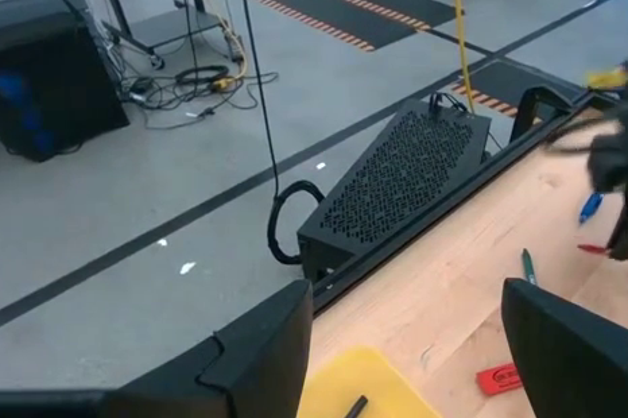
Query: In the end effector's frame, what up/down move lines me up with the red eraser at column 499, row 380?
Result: down by 195 millimeters
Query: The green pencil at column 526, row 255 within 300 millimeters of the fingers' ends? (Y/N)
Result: N
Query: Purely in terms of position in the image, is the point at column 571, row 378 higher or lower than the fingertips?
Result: lower
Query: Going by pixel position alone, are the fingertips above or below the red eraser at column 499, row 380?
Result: above
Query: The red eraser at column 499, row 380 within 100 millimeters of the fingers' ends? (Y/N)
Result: N
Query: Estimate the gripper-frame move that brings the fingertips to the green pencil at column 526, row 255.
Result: right by 157 millimeters; down by 135 millimeters; forward by 333 millimeters
